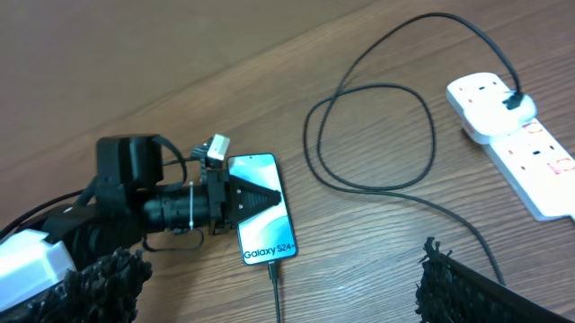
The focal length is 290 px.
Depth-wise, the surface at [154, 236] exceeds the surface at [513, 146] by 147 millimetres.
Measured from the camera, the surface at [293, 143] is 486 millimetres away.
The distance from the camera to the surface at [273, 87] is 554 millimetres.
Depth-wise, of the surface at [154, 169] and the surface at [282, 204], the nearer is the surface at [154, 169].
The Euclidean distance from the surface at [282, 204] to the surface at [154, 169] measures 174 millimetres.
